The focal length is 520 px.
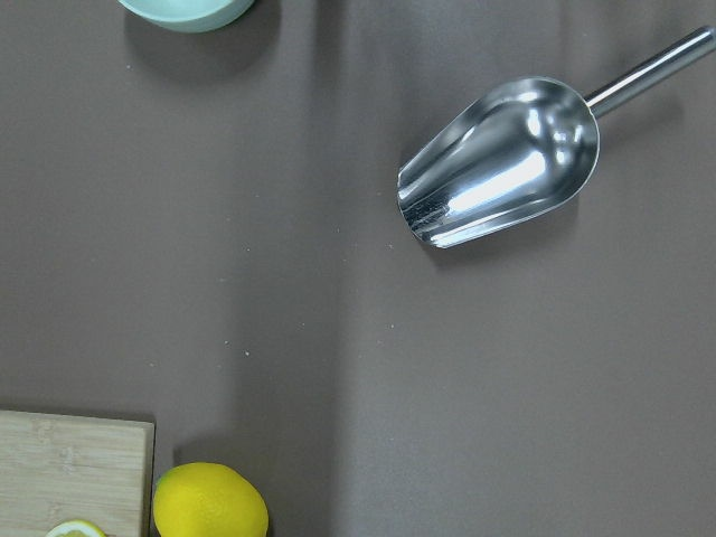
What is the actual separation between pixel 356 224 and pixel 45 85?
29.9 cm

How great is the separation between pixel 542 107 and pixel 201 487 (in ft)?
1.20

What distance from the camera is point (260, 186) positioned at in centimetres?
42.6

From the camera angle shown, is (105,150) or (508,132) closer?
(508,132)

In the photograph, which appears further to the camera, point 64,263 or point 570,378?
point 64,263

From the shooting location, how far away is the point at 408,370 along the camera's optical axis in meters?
0.41

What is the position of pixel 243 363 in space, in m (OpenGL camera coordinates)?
(-0.094, -0.078, -0.419)

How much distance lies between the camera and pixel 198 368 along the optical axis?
42.1cm

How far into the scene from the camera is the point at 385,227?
416 mm

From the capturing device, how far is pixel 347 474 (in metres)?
0.41

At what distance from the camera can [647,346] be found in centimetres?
39.3

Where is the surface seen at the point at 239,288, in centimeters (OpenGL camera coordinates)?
(-9.8, -1.7, -42.3)

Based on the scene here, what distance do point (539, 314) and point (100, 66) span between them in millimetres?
422

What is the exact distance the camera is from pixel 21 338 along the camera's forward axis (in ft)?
1.43

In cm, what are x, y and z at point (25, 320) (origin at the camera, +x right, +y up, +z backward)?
(-28.3, -4.5, -43.6)

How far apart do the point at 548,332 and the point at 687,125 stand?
19.4 centimetres

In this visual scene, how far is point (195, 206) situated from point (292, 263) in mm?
95

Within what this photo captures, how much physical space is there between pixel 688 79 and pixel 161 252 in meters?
0.44

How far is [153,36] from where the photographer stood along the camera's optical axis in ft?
1.45

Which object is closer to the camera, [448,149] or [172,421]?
[448,149]

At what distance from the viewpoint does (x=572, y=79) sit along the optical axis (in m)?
0.41
